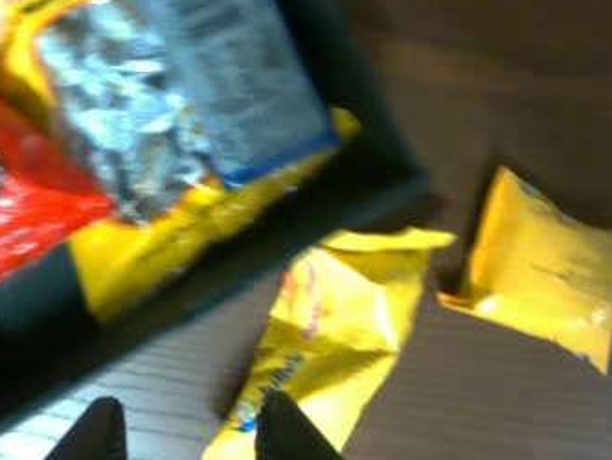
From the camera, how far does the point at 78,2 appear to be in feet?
0.602

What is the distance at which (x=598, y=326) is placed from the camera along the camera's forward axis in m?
0.261

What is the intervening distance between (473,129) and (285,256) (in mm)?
128

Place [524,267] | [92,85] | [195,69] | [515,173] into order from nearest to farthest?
[195,69] → [92,85] → [524,267] → [515,173]

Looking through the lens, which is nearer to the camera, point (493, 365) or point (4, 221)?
point (4, 221)

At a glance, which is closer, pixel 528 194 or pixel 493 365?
pixel 528 194

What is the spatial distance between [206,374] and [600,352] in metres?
0.161

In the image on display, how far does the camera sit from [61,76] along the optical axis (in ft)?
0.627

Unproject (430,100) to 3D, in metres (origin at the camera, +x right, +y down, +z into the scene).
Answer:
(0.050, -0.053, 0.258)

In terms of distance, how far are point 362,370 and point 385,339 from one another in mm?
14

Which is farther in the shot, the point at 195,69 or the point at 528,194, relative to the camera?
the point at 528,194

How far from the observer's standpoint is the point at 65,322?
23.0cm

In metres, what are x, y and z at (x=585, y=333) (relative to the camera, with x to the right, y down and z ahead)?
(0.108, 0.041, 0.262)

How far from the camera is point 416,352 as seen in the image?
271 millimetres

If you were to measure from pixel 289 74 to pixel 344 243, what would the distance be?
2.61 inches

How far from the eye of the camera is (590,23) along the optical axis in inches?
10.64

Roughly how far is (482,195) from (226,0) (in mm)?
146

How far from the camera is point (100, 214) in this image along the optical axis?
194 millimetres

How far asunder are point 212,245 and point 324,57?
7.1 cm

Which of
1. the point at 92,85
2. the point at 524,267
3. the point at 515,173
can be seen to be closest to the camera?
the point at 92,85

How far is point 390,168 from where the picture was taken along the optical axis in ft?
0.610

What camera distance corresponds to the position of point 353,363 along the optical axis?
227mm

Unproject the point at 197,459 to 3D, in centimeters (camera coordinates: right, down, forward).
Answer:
(-4.7, 9.9, 25.4)
